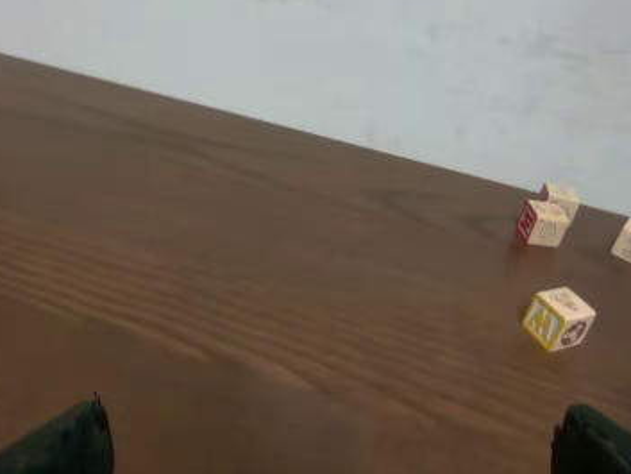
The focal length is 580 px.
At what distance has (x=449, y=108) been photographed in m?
0.581

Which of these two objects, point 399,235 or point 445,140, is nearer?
point 399,235

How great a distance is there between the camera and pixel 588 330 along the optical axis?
1.288 ft

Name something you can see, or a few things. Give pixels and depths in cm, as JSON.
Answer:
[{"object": "white wall", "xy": [474, 31], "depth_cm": 54.0}]

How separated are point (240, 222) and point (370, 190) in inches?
5.64

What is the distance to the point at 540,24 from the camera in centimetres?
52.3

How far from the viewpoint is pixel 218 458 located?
0.283 metres

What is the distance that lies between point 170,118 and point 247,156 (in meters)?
0.105

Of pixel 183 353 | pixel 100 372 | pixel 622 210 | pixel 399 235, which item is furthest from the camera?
pixel 622 210

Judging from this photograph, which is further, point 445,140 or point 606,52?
point 445,140

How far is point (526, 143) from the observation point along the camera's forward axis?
0.581 metres

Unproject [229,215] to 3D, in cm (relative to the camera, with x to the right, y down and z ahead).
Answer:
(-6.8, -1.7, 46.6)

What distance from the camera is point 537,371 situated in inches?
14.71

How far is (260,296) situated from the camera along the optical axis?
38.9cm

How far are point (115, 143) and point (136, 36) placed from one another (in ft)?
0.513

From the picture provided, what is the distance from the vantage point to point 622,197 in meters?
0.584

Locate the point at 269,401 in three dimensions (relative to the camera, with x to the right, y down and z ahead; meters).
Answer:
(-0.025, 0.089, 0.317)

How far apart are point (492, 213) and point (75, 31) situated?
48.3 cm
